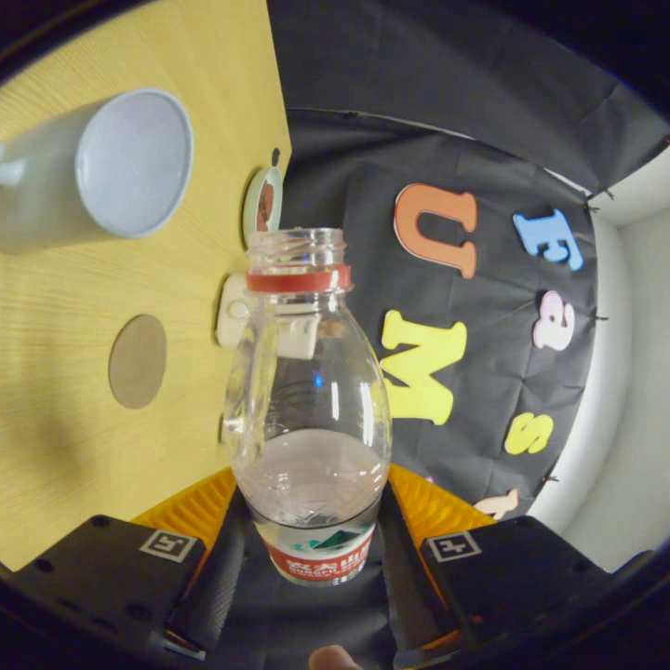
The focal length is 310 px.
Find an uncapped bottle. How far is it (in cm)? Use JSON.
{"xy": [308, 409], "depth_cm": 8.8}
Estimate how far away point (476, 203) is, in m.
0.859
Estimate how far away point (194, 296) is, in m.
0.402
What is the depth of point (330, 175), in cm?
79.3
